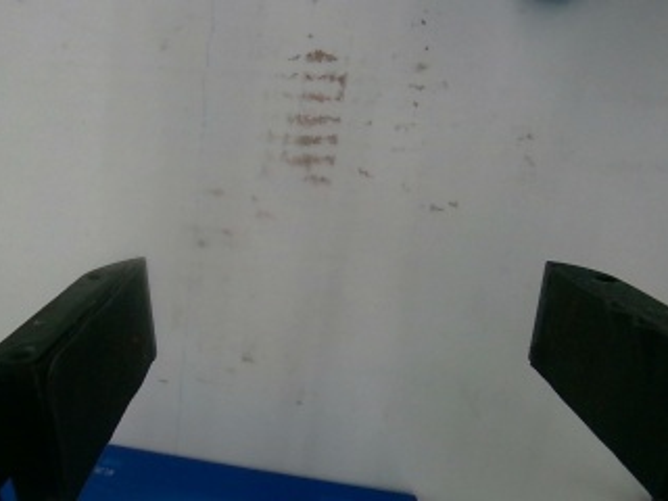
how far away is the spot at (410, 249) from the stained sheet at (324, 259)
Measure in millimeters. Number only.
49
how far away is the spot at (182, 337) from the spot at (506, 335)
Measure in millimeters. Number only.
195
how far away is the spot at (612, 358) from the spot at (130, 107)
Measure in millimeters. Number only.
261
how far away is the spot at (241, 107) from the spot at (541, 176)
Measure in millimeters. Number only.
170
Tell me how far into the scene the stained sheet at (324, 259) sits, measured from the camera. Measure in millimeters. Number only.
266
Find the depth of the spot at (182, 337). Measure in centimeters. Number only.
27.6
